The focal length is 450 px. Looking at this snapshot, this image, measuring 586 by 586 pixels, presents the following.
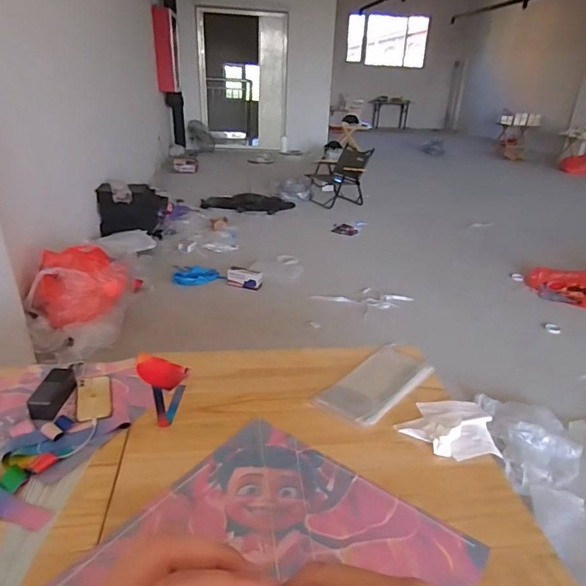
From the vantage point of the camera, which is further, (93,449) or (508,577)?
(93,449)

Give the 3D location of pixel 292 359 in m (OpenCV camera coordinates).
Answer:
(-0.001, 0.187, 1.256)

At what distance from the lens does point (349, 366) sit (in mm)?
1213

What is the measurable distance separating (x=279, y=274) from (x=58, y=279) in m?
1.311

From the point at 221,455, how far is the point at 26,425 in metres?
0.418

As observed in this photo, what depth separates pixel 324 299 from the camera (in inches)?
102.46

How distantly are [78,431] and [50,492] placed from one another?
154 mm

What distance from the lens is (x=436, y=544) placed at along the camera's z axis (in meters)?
0.745

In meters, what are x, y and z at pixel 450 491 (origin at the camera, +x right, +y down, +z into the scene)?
(0.296, 0.373, 0.841)

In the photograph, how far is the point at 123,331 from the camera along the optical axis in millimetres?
2205

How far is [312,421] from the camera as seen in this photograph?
101.5 centimetres

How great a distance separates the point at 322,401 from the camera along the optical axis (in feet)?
3.510

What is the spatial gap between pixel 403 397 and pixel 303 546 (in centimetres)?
44.8

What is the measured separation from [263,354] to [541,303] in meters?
1.947

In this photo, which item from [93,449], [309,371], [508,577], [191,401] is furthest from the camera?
[309,371]

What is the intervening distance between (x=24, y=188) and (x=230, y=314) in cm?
122.4

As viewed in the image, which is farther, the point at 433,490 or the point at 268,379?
the point at 268,379

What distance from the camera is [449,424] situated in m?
1.000

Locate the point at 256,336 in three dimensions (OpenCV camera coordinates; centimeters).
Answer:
(-18.8, 22.7, 235.1)

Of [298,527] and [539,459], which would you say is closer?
[298,527]

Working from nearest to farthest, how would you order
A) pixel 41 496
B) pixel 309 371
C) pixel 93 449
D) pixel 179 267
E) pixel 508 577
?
pixel 508 577 < pixel 41 496 < pixel 93 449 < pixel 309 371 < pixel 179 267

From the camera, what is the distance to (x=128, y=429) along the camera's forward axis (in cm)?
97.2

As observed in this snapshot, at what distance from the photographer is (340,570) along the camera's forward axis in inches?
8.91
